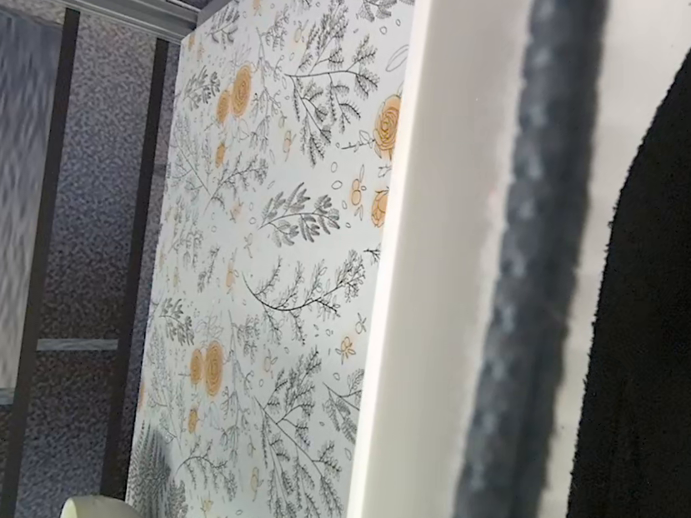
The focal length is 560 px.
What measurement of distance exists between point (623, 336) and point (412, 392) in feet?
0.203

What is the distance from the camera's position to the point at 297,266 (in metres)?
0.353

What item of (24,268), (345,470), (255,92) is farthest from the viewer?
(24,268)

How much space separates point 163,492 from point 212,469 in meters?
0.121

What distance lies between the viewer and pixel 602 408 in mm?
151

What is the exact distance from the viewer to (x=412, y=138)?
0.456 ft

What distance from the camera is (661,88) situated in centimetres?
14.3

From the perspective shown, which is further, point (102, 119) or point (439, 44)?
point (102, 119)

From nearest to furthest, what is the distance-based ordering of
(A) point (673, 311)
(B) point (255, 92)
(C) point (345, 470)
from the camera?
1. (A) point (673, 311)
2. (C) point (345, 470)
3. (B) point (255, 92)

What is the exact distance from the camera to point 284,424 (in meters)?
0.346

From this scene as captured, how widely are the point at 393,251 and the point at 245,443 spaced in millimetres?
285

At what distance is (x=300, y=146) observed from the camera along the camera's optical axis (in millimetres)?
365

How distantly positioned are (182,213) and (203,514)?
0.255 meters

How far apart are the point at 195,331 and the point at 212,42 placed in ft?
0.799

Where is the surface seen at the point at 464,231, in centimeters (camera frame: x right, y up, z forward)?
(3.3, 0.7, 14.5)

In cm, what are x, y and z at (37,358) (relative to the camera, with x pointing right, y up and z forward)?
(-30.2, -9.4, 64.7)

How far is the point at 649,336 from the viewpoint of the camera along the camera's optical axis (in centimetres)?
14.0

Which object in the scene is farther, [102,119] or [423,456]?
[102,119]

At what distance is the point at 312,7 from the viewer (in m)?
0.368

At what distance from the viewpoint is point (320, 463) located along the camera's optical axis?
0.306m

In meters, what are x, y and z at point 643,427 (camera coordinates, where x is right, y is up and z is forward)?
(0.081, -0.043, 0.139)

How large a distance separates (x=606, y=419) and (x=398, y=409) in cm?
6.1

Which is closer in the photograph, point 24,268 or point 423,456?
point 423,456
